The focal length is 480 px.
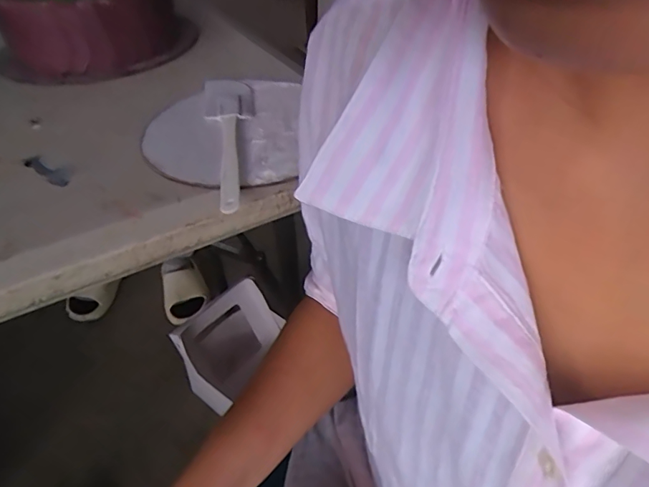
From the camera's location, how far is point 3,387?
97.9 centimetres

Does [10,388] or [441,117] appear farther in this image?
[10,388]

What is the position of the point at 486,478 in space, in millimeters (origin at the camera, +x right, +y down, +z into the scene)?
(69, 100, 203)

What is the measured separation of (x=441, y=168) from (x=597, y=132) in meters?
0.050

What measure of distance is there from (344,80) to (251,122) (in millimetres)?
244

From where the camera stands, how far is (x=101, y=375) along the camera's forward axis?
1167mm

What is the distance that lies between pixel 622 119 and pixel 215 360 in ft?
3.281

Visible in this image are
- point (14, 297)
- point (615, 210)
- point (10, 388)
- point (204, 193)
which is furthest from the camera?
point (10, 388)

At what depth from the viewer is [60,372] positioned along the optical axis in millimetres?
1068

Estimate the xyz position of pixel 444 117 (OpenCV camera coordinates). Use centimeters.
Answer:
(4.3, -4.5, 17.2)

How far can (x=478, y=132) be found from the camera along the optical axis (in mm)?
168

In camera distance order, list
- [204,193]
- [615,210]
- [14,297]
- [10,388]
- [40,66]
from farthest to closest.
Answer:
[10,388]
[40,66]
[204,193]
[14,297]
[615,210]

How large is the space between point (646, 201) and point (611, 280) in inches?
1.21

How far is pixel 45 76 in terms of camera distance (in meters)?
0.605

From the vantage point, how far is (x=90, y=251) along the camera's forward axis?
13.04 inches

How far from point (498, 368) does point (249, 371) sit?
99.6cm

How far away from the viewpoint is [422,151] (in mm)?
186

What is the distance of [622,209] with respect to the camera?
15.1cm

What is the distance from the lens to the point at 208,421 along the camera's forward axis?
111.3 cm

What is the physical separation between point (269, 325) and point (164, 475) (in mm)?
391

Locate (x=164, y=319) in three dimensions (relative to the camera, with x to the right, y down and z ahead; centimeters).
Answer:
(-42.1, 20.1, 125.9)

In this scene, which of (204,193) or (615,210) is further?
(204,193)

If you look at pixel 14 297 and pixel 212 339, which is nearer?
pixel 14 297
